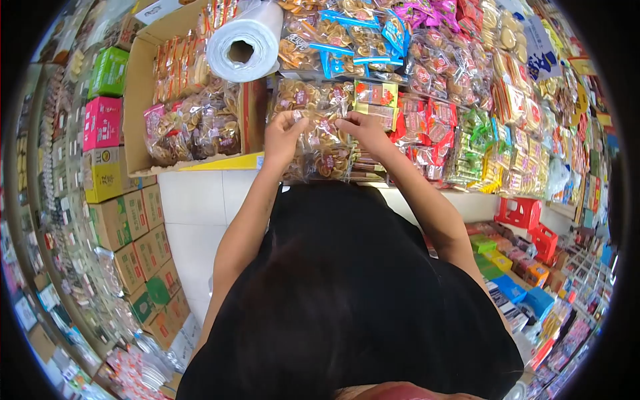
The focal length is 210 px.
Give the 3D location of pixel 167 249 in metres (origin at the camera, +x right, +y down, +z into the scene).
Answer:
(-1.266, 0.391, 1.446)

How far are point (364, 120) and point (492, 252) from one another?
4.783 feet

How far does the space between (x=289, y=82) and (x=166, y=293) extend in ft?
6.140

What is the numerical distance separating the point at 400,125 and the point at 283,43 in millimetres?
320

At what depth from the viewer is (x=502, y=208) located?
1.361 metres

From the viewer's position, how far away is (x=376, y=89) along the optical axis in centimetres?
38.9

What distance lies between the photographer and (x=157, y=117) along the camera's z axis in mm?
426

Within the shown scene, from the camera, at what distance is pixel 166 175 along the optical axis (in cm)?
133.2

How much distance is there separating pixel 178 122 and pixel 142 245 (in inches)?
49.68

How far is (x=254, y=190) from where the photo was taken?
33.7cm

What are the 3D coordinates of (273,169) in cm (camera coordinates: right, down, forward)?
(-6.5, -6.0, 34.0)

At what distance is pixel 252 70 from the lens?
0.201 meters

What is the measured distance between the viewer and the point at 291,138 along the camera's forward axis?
13.62 inches

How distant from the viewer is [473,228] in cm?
136.6

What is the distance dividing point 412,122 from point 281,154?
31.3cm

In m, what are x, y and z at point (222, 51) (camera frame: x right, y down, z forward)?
(-0.104, -0.178, 0.170)

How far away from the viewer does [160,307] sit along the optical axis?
4.050 ft

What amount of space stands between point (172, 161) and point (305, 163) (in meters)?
0.355
